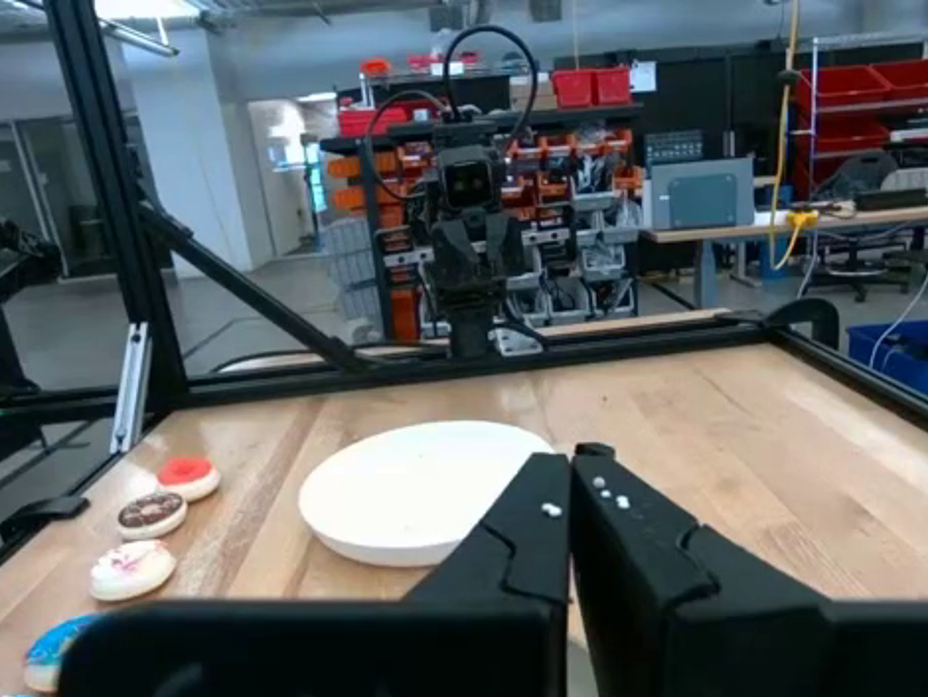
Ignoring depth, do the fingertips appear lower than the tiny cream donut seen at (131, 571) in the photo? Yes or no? No.
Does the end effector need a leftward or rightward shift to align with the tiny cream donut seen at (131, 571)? My answer: left.
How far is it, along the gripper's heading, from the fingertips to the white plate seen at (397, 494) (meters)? Around 0.310 m forward.
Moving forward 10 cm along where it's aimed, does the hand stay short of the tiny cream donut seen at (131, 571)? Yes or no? Yes
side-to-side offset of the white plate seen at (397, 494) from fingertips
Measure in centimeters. 9.1 cm to the left, more or less.
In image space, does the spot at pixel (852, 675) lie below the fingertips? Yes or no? Yes.
